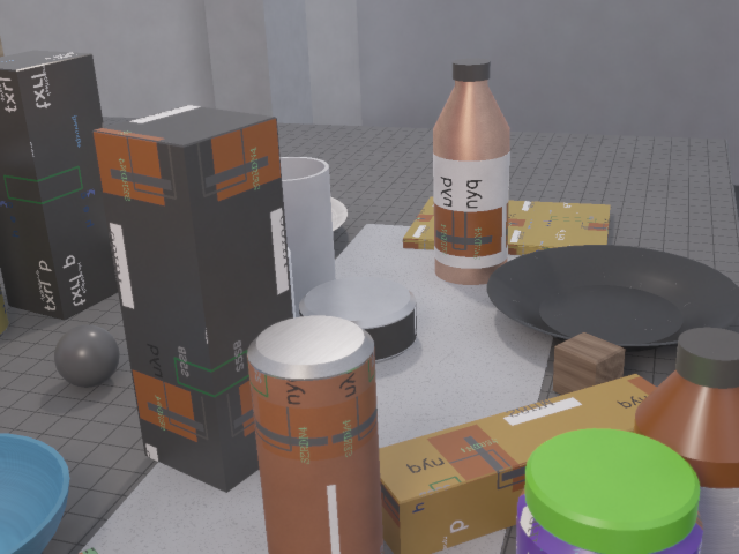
Does the can at column 368, row 311 or the box at column 196, row 276 sit farther from the camera?
Answer:
The can.
Does the bottle at column 470, row 179 or the block at column 586, row 364 sit farther from the camera?
Answer:
The bottle.
Does pixel column 215, row 449 or pixel column 12, row 238 sit farther from the camera?
Answer:
Pixel column 12, row 238.
Does pixel column 499, row 147 or pixel column 368, row 322 sit farther from the camera?
Answer:
Pixel column 499, row 147.
Does pixel column 342, row 410 or pixel column 470, row 472 sit farther from the camera?
Answer:
Pixel column 470, row 472.
From the camera's point of view, is pixel column 536, row 432 more than 80 cm away? (Y/N)
Answer:
N.
